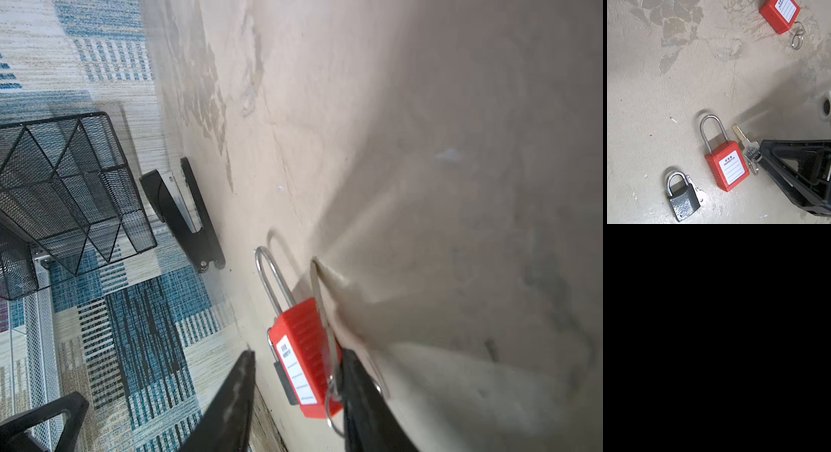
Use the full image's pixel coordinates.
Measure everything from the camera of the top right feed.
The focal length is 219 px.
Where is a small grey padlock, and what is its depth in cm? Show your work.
Location: (683, 199)
Endpoints: (670, 198), (695, 189)
Size in the image = √((695 − 670)² + (198 − 189)²) = 27 px
Real size ≈ 3.1 cm
Distance from the camera = focal length × real size / size in the image = 219 × 3.1 / 27 = 25.1 cm
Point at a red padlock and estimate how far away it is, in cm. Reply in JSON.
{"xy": [727, 168], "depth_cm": 26.2}
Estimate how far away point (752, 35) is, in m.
0.303
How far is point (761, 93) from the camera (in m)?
0.308
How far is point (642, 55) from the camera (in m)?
0.242
